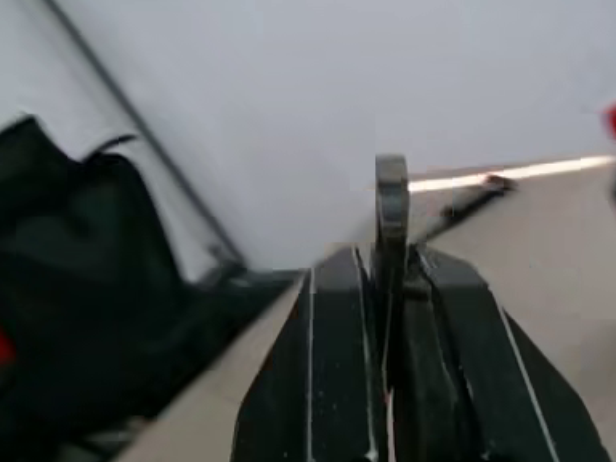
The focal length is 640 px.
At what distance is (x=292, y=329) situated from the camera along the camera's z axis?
75 mm

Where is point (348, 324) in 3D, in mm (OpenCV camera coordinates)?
(5, 11, 74)

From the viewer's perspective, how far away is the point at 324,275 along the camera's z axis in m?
0.08

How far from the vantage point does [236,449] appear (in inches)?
2.57

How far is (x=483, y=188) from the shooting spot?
74.6 centimetres

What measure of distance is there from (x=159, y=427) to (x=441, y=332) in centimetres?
71.0

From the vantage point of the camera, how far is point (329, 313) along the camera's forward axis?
2.97 inches

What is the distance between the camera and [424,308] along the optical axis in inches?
3.12

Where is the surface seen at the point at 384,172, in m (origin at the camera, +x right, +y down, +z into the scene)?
(0.010, -0.008, 0.083)

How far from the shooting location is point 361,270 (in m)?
0.08

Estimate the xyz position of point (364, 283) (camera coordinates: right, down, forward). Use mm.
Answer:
(7, 7, 82)

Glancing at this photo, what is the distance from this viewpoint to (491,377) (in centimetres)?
6.6

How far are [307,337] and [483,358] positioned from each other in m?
0.02

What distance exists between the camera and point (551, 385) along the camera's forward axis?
0.07 metres
